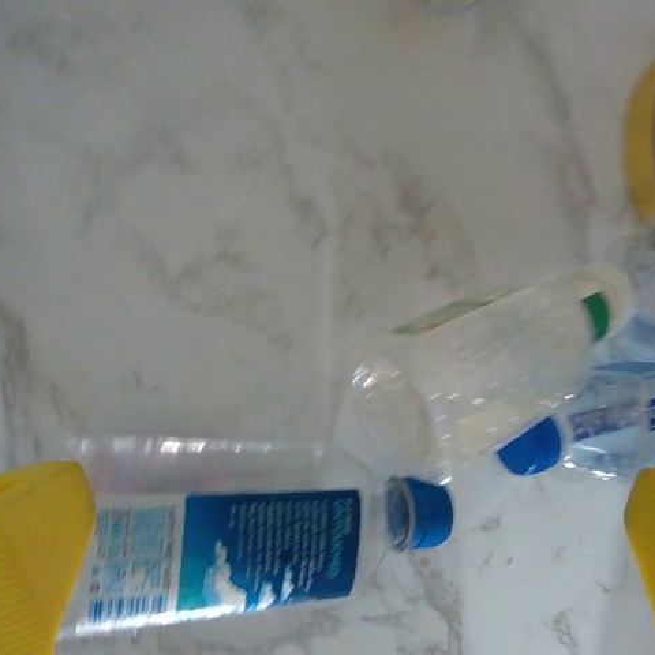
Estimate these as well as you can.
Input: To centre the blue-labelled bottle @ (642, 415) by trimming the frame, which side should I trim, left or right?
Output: left
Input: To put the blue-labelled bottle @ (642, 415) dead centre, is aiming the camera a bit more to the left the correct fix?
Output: no
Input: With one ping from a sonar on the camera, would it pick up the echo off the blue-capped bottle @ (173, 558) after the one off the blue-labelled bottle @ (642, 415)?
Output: no
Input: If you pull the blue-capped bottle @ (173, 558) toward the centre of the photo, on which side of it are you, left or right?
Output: right
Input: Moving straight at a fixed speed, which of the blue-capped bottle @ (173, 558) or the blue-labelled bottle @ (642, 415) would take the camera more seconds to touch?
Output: the blue-labelled bottle
